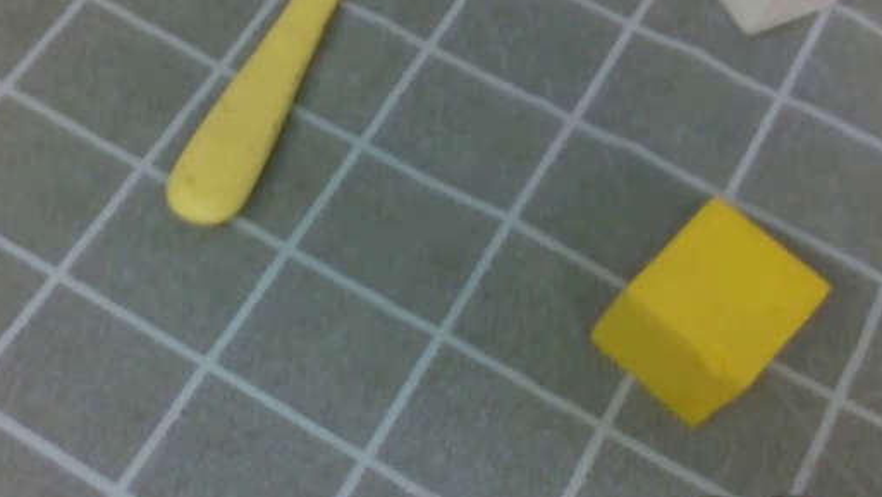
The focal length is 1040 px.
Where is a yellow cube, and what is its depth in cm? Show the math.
Position in the image: (709, 310)
Edges: (645, 386), (773, 238)
Span in pixels = sqrt((773 - 645)**2 + (386 - 238)**2) = 196 px
Physical span ~ 4.7 cm
Depth = focal length * physical span / span in pixels = 1040 * 4.7 / 196 = 24.9 cm
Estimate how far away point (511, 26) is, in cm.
30.6
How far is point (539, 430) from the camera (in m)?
0.260
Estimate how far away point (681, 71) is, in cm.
30.2
